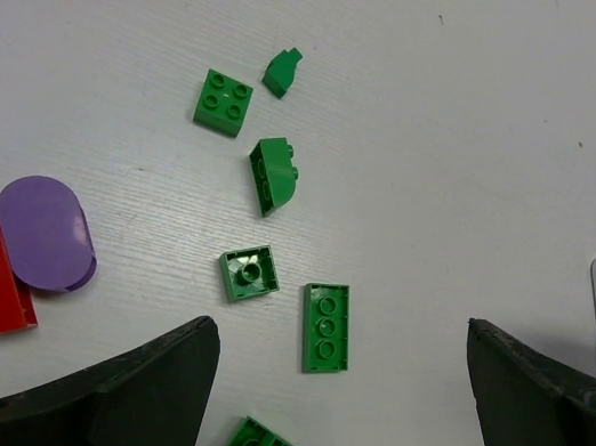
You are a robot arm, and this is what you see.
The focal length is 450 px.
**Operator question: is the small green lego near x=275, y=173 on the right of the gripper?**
nope

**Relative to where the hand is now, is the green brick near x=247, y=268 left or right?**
left

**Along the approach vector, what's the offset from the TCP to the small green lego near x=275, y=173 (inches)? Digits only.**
6.4

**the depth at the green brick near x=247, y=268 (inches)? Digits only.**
12.1

